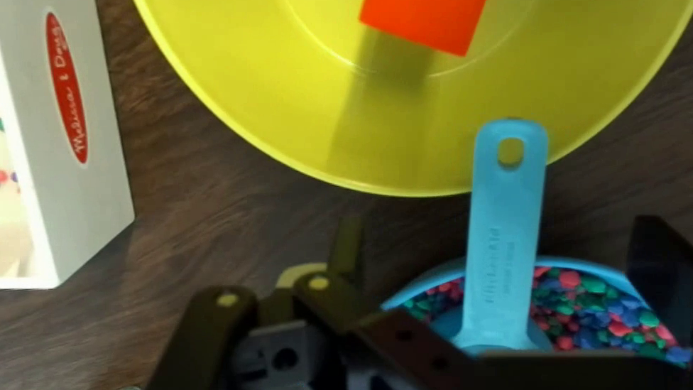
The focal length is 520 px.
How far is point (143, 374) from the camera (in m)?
0.270
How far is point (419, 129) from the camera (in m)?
0.199
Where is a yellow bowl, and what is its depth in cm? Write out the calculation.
Position in the image: (238, 74)
Opposite edges: (167, 59), (665, 59)
Span in pixels = 665 - 167 = 498 px
Actual span ≈ 15.3 cm
Distance = focal length * actual span / span in pixels = 520 * 15.3 / 498 = 16.0 cm
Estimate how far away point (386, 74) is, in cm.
21.9
